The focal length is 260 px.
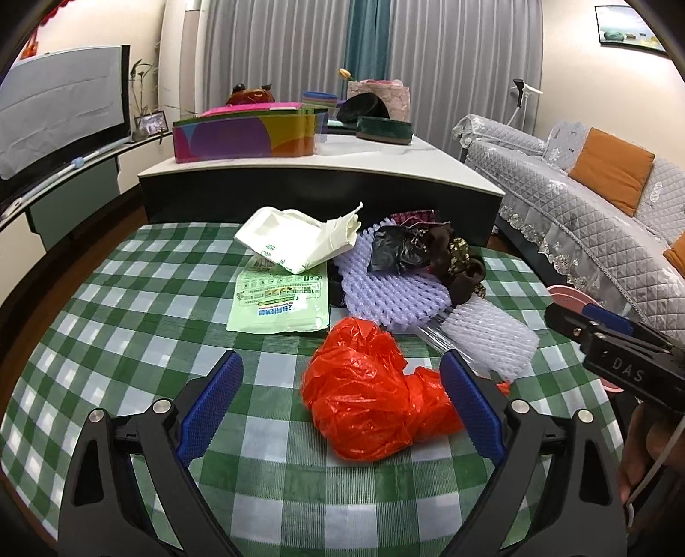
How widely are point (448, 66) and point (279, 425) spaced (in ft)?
7.957

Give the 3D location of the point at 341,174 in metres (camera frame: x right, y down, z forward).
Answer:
(-0.002, -0.138, 0.328)

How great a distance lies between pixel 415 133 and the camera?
74.30 inches

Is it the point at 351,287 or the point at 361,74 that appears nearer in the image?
the point at 351,287

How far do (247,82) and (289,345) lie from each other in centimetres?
228.1

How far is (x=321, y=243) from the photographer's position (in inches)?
10.18

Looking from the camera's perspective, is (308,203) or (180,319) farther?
(308,203)

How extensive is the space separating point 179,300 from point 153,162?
156.9 cm

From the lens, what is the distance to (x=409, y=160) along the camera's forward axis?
1.338 ft

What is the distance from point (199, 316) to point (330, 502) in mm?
205

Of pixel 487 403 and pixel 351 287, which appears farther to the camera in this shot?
pixel 351 287

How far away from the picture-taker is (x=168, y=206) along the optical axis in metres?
0.358

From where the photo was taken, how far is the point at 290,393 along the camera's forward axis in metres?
0.184

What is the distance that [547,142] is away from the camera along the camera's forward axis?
4.272 feet

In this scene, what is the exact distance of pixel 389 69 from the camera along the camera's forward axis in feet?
5.098

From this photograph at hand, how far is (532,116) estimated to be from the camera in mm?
1549

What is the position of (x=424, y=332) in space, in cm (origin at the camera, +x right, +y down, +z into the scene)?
(7.5, 4.9, 23.0)

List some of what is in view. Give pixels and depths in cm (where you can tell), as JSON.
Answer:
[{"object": "red plastic bag", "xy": [368, 394], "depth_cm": 12.9}, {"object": "white torn carton", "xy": [300, 242], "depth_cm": 29.7}, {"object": "lilac foam net", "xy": [385, 291]}, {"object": "checked tablecloth", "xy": [129, 300], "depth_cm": 23.6}, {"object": "green printed packet", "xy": [281, 302], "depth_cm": 24.3}]
